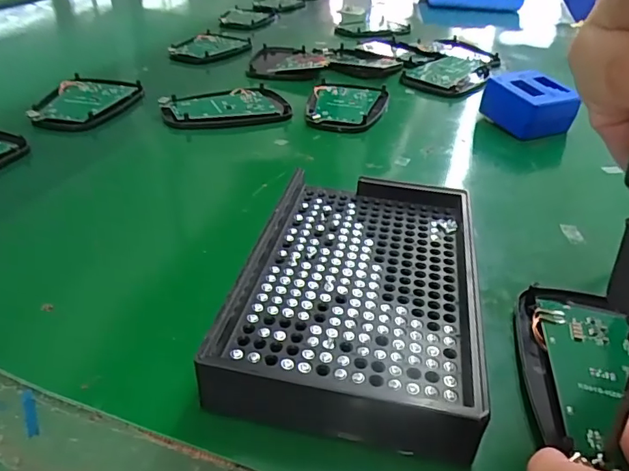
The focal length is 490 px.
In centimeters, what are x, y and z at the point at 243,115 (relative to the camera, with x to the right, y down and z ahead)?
(-5.4, -9.1, 37.1)

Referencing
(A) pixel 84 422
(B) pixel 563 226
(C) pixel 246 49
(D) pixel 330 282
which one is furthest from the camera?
(C) pixel 246 49

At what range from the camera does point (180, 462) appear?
0.498 ft

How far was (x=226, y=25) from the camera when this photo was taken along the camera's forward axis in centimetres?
62.4

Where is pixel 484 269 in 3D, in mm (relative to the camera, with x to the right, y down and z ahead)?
(82, 16, 236)

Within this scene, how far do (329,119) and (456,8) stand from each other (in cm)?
56.7

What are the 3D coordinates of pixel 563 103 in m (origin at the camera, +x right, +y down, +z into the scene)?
(0.181, -0.096, 0.358)

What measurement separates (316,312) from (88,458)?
0.088 meters

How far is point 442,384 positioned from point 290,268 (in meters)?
0.078

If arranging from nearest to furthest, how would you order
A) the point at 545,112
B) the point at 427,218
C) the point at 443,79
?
1. the point at 427,218
2. the point at 545,112
3. the point at 443,79

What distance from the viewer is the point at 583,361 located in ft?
0.604

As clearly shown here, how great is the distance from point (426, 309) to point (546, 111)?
0.235m

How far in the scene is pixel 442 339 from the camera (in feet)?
0.585

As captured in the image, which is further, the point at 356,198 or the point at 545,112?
the point at 545,112

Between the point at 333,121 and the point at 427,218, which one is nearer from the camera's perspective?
the point at 427,218

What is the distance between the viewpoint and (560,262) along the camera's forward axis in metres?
0.245

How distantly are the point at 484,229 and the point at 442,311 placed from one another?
8.9 centimetres

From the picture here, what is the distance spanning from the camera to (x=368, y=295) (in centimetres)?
19.7

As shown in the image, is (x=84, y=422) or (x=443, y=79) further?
(x=443, y=79)

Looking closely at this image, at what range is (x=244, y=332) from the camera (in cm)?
17.8

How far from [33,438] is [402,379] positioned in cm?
11.9

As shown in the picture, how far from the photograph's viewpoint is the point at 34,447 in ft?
0.501

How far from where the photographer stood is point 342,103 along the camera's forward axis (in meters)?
0.400
